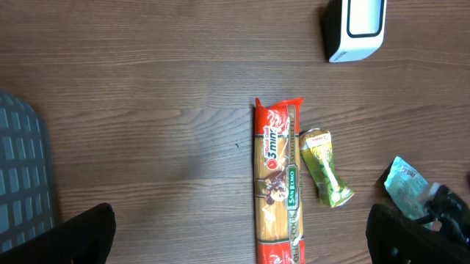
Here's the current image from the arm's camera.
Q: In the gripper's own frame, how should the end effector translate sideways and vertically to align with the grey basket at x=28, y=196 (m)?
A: Left 0.252 meters; down 0.125 meters
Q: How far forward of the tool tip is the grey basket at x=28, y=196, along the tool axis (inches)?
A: 6.0 inches
